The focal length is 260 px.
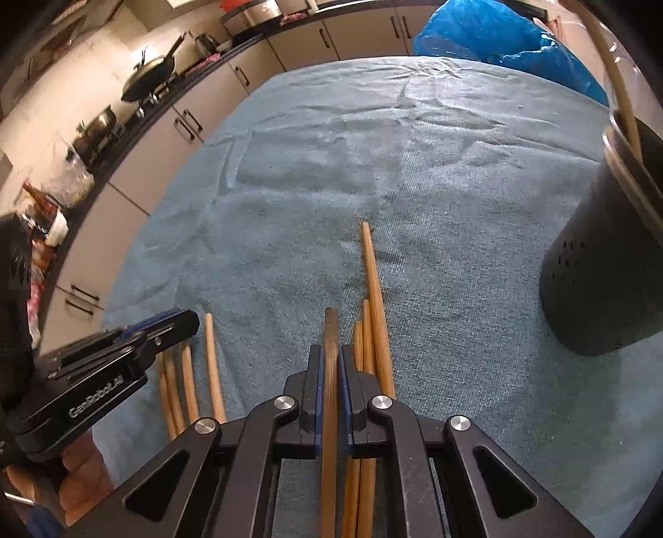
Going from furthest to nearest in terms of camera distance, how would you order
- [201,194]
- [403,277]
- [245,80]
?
[245,80], [201,194], [403,277]

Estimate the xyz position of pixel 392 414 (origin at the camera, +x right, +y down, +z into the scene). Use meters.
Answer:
(0.020, 0.039, 0.068)

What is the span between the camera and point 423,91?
202 millimetres

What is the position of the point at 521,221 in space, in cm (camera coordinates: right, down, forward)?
(12.2, -4.1, 12.0)

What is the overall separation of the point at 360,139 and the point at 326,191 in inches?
2.63

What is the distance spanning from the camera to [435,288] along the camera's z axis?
4.97 inches

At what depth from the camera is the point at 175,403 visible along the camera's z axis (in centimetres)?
14.5

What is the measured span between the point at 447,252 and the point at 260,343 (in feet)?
0.400

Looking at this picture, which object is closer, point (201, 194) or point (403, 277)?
point (403, 277)

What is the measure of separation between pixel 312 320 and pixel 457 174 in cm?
13.9

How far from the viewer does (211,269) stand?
18.6 centimetres

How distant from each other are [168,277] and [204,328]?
0.081 m

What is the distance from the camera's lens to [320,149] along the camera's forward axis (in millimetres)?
203

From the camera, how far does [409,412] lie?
6.9cm

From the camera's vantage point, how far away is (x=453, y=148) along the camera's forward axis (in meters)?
0.158

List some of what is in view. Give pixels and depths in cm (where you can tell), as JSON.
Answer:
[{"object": "darker chopstick", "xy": [330, 331], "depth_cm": 12.7}, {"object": "black perforated utensil holder", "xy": [601, 269]}, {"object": "wok", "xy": [149, 75]}]

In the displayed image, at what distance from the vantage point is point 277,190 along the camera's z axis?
0.197 metres

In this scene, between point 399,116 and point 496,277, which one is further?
point 399,116
